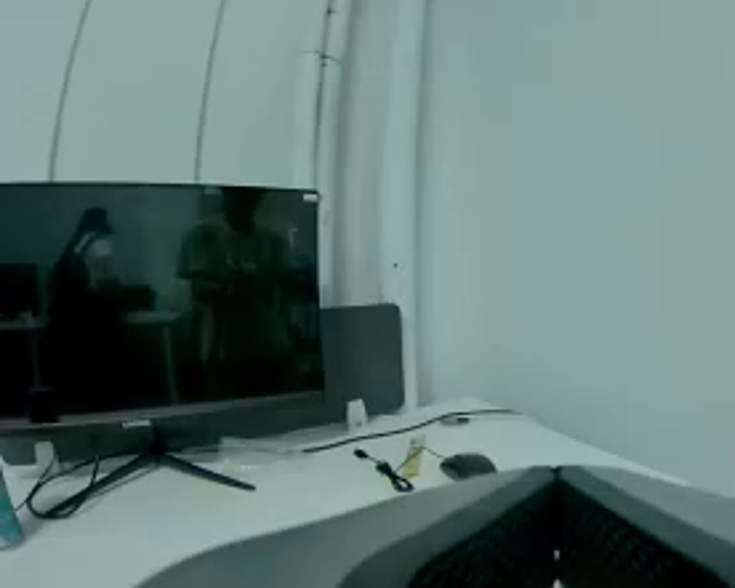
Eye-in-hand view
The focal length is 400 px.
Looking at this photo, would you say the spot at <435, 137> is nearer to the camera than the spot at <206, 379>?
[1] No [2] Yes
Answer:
[1]
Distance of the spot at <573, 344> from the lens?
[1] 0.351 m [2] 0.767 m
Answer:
[2]
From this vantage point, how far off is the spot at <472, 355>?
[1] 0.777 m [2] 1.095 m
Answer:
[2]
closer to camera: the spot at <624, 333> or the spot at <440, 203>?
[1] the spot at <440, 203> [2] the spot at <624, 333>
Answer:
[2]
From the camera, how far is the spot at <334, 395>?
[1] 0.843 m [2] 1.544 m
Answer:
[1]
